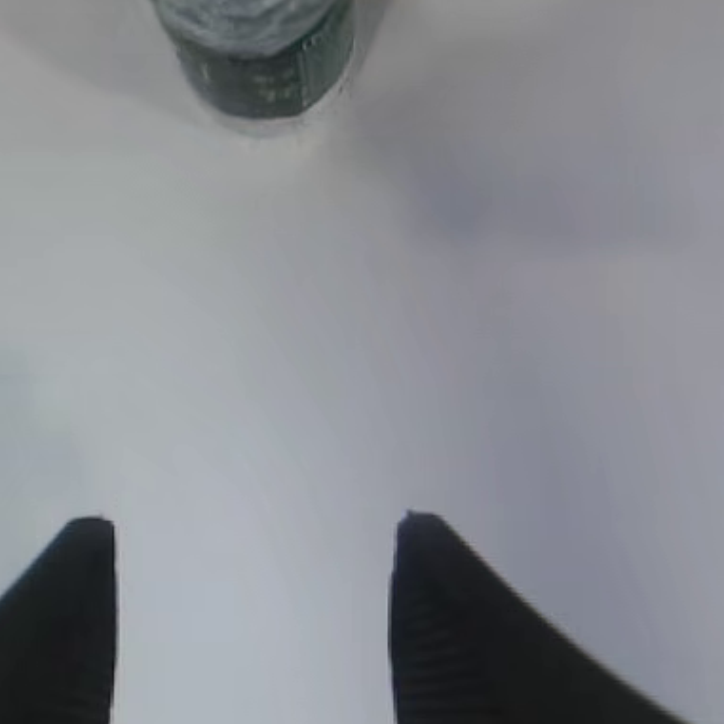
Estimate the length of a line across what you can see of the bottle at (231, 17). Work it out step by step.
Real size ≈ 5.8 cm
Endpoints: (156, 17), (352, 17)
Size in pixels = 352 − 156 = 196 px
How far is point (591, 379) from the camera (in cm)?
31.1
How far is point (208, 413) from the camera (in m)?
0.328
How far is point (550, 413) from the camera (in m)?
0.312
